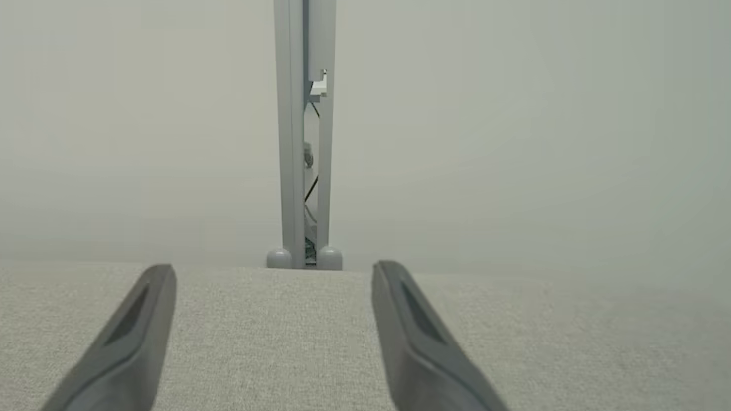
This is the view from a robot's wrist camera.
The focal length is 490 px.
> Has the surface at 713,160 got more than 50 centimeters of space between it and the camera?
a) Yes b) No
a) Yes
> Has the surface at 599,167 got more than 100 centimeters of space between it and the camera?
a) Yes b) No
b) No
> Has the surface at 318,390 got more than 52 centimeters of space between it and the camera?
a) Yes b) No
b) No
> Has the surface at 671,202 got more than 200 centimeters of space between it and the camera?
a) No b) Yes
a) No
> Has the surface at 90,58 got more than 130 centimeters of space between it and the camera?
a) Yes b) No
b) No
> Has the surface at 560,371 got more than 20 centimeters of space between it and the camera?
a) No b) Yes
b) Yes
